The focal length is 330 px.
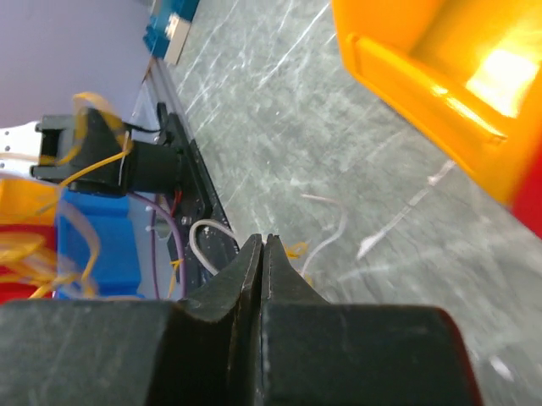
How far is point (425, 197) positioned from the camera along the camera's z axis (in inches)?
7.13

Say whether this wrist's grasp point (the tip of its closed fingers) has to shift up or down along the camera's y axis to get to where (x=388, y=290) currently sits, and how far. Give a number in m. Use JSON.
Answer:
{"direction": "down", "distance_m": 0.033}

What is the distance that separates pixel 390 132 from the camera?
0.20 metres

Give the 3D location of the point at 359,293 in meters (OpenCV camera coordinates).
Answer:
(0.051, 0.058, 0.207)

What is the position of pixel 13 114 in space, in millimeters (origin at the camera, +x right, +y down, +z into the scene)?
(-459, -151, 574)

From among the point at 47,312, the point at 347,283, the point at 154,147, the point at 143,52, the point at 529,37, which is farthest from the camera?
the point at 143,52

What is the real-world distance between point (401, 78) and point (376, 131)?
60 mm

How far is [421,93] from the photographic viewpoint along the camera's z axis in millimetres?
144

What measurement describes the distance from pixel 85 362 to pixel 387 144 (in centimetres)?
19.9

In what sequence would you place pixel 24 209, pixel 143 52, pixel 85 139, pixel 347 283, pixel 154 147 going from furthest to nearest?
1. pixel 143 52
2. pixel 24 209
3. pixel 154 147
4. pixel 85 139
5. pixel 347 283

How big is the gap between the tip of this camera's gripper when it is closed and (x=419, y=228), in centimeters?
9.0

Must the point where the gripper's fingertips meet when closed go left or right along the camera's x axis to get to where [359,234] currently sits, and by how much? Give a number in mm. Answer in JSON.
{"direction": "right", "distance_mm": 58}

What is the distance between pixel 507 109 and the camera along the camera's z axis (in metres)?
0.15

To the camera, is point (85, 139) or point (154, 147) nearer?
point (85, 139)

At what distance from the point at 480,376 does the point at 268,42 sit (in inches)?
11.98

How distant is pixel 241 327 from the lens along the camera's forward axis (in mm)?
43

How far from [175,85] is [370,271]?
42.8cm

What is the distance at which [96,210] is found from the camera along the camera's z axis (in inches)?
22.05

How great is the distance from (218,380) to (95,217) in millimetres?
573

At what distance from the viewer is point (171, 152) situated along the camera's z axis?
40.8 cm

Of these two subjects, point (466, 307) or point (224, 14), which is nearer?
point (466, 307)

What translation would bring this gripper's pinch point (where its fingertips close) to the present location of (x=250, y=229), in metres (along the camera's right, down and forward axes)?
(-0.019, 0.008, 0.158)

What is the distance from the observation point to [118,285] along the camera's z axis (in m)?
0.49

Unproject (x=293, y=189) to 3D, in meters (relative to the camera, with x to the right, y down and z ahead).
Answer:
(0.013, -0.009, 0.267)

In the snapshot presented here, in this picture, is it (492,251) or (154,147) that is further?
(154,147)

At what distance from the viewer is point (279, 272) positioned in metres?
0.10

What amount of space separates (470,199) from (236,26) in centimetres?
31.9
